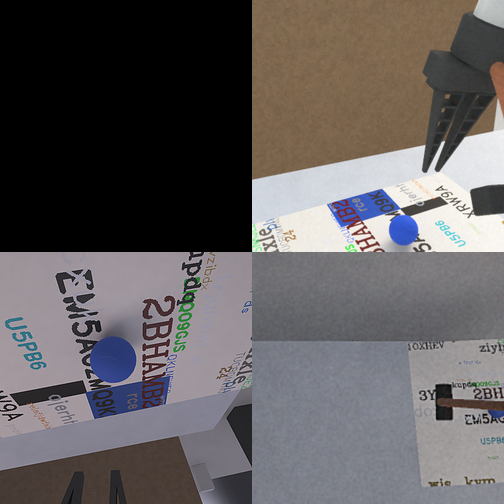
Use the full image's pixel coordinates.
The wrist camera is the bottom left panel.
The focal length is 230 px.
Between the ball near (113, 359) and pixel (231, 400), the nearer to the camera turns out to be the ball near (113, 359).
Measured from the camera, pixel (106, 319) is 7.3 inches away.
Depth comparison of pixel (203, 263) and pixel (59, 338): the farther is pixel (59, 338).
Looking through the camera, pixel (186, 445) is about 99.7 inches away.
